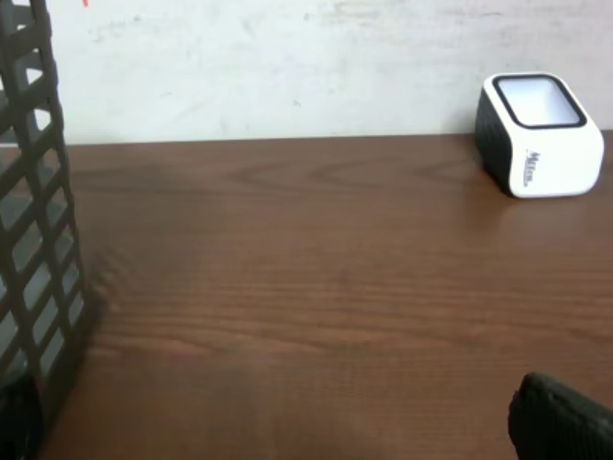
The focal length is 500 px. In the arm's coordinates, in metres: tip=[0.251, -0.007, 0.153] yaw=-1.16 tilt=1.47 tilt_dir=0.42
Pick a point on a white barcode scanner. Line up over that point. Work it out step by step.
White barcode scanner: at (536, 132)
Where the gripper would land: below the picture
Gap right in the picture ≈ 0.240 m
Gap up in the picture ≈ 0.368 m
Picture right, in the arm's axes = (cos(yaw), sin(yaw)) = (cos(-1.16), sin(-1.16)) = (0.399, -0.917)
Picture up, in the arm's axes = (-sin(yaw), cos(yaw)) = (0.917, 0.399)
Move = gap right * picture right + gap up * picture up = 0.240 * (0.399, -0.917) + 0.368 * (0.917, 0.399) = (0.433, -0.073) m
Goal = tip + move = (0.251, -0.007) + (0.433, -0.073) = (0.684, -0.080) m
Distance to move = sqrt(0.433^2 + (-0.073)^2) = 0.439 m
Lined up already (within 0.02 m)? 0.439 >= 0.02, so no
